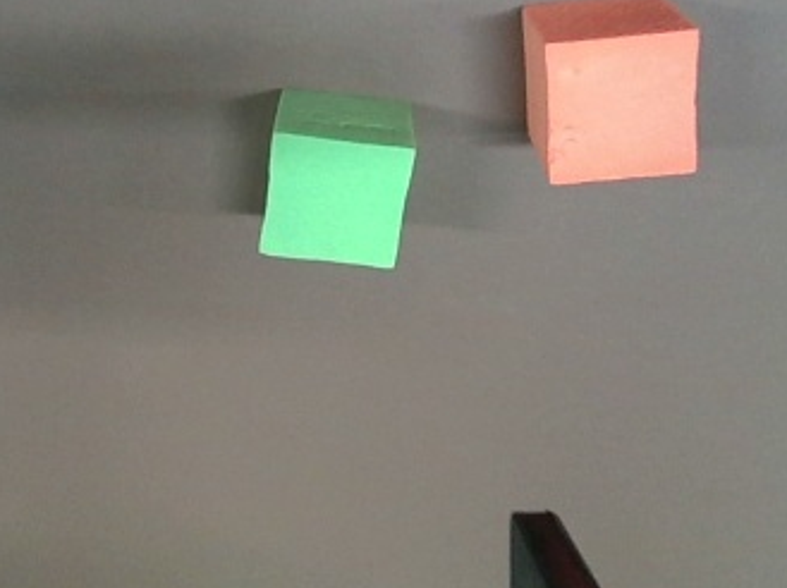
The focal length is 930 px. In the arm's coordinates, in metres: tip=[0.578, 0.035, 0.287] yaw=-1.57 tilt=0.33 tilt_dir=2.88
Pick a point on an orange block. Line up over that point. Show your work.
Orange block: pixel (613, 60)
Where the gripper would land: (327, 52)
Error right in the picture ≈ 0.116 m
Error up in the picture ≈ 0.015 m
Picture right, in the arm's axes = (cos(yaw), sin(yaw)) = (cos(-1.57), sin(-1.57)) = (0.001, -1.000)
Picture up, in the arm's axes = (-sin(yaw), cos(yaw)) = (1.000, 0.001)
Move = error right × picture right + error up × picture up = 0.116 × (0.001, -1.000) + 0.015 × (1.000, 0.001) = (0.015, -0.116) m
New position = tip + move = (0.578, 0.035) + (0.015, -0.116) = (0.593, -0.081) m
Length of the move = √(0.015² + (-0.116)²) = 0.117 m
Lined up to begin with (within 0.02 m)? 0.117 ≥ 0.02, so no
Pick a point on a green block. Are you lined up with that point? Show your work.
Green block: pixel (340, 149)
Where the gripper would land: (327, 52)
Error right in the picture ≈ 0.009 m
Error up in the picture ≈ -0.024 m
Picture right, in the arm's axes = (cos(yaw), sin(yaw)) = (cos(-1.57), sin(-1.57)) = (0.001, -1.000)
Picture up, in the arm's axes = (-sin(yaw), cos(yaw)) = (1.000, 0.001)
Move = error right × picture right + error up × picture up = 0.009 × (0.001, -1.000) + (-0.024) × (1.000, 0.001) = (-0.024, -0.009) m
New position = tip + move = (0.578, 0.035) + (-0.024, -0.009) = (0.554, 0.026) m
Length of the move = √((-0.024)² + (-0.009)²) = 0.026 m
Lined up (within 0.02 m)? 0.026 ≥ 0.02, so no
